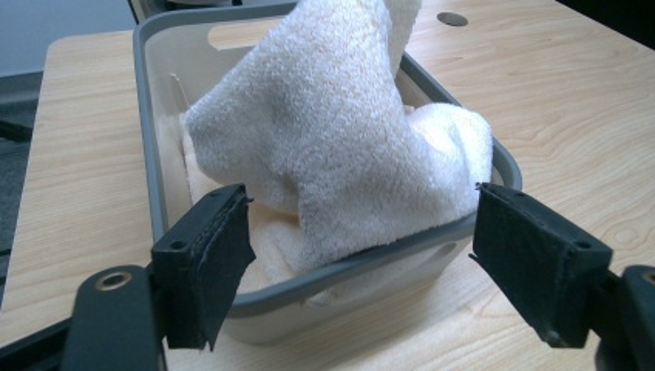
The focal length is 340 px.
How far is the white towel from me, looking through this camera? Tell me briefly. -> Estimated at 118 mm.
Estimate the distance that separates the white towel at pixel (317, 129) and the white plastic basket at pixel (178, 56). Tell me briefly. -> 246 mm or so.
